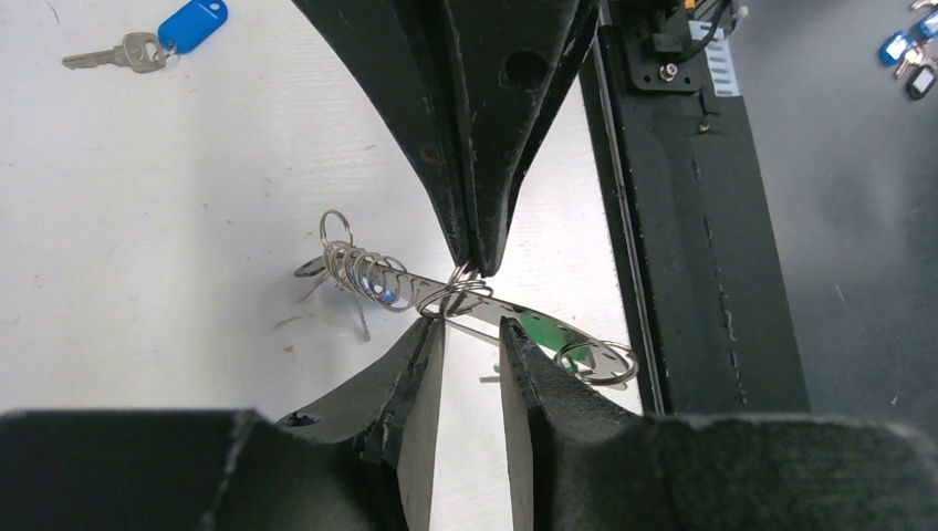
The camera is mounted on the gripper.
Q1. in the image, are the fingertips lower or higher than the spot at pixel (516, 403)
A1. higher

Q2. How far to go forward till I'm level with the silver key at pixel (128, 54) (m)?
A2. 0.205 m

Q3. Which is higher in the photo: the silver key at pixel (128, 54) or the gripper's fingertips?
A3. the silver key at pixel (128, 54)

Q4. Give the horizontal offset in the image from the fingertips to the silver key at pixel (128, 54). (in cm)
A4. 21.3 cm left

